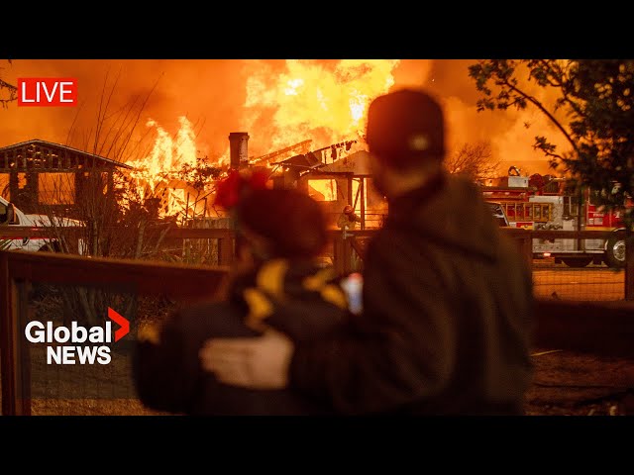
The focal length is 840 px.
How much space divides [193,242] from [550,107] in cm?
498

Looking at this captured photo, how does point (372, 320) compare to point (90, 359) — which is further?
point (90, 359)

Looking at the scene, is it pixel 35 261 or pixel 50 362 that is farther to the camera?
pixel 50 362

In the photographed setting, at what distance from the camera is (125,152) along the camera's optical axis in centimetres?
809

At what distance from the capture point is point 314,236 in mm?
1567

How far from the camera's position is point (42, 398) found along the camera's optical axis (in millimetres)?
6270

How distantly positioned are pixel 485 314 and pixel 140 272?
2.22 m

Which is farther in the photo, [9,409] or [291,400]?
[9,409]

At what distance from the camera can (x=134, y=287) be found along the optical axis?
376 centimetres

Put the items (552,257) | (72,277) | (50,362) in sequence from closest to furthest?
(72,277) < (50,362) < (552,257)

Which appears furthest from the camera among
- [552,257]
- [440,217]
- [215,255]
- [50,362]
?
[552,257]

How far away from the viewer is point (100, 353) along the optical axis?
7055mm

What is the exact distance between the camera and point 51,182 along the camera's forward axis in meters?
8.84

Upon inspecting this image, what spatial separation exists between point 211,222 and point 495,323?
11.3 metres

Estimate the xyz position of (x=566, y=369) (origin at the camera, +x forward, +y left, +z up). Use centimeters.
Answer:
(739, -219, -116)

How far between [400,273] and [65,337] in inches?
251

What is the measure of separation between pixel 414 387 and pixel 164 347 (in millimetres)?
480

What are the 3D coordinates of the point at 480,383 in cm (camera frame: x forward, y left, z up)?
(148, -29, -26)

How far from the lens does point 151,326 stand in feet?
26.0

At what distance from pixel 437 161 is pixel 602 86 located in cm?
394

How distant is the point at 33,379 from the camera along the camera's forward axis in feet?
22.5

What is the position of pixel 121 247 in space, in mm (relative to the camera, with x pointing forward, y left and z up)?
(8328, 1941, -103)

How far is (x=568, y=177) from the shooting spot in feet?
18.0
